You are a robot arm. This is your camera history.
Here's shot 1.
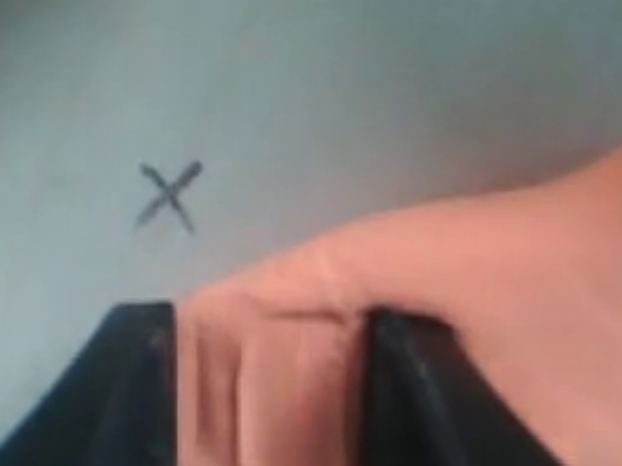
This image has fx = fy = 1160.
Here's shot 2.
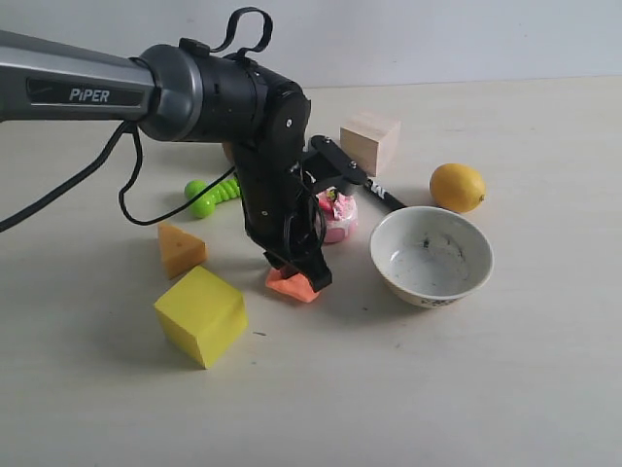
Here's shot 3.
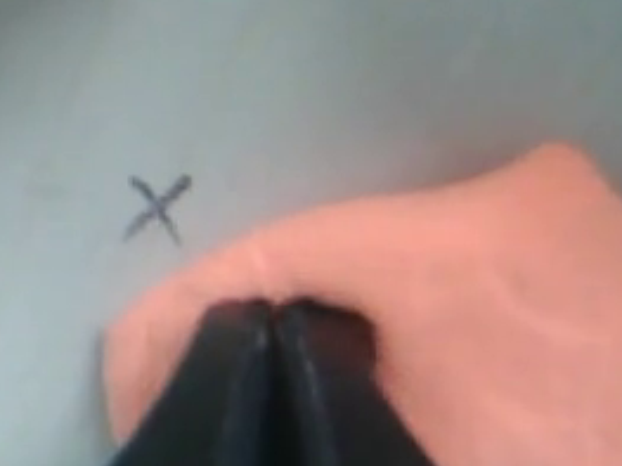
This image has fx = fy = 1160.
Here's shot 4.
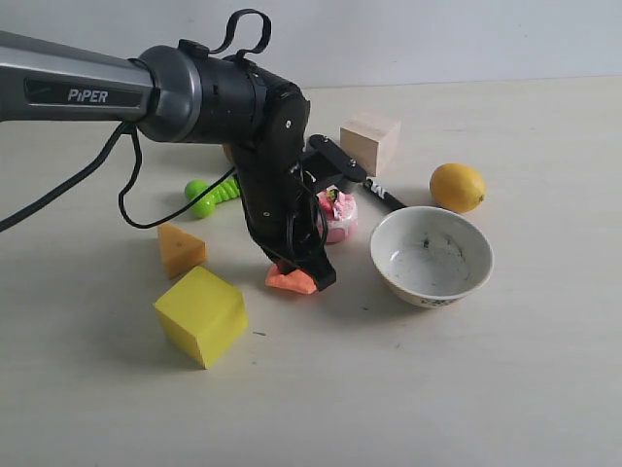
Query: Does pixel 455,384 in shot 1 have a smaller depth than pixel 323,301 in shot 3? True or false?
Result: true
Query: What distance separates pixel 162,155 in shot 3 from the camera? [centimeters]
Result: 12.8 centimetres
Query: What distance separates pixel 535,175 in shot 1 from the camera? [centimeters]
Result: 12.7 centimetres
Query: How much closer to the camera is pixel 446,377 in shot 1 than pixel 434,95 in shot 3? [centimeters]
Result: 2.2 centimetres
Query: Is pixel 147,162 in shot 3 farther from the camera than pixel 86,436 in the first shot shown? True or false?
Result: true
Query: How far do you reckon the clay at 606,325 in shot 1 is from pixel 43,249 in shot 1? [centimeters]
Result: 6.1 centimetres
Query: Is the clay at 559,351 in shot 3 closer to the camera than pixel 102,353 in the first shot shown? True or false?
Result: false
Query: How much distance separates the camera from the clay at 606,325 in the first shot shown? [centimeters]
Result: 11.9 centimetres
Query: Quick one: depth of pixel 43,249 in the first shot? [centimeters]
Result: 13.3 centimetres
